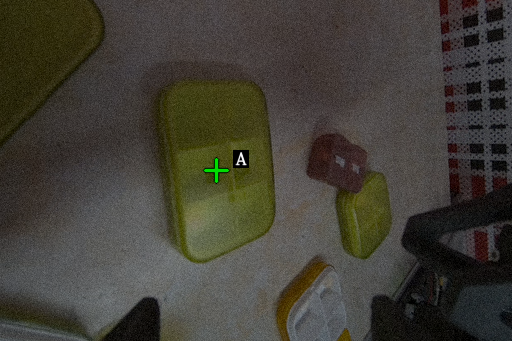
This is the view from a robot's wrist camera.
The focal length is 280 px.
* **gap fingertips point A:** 0.081 metres
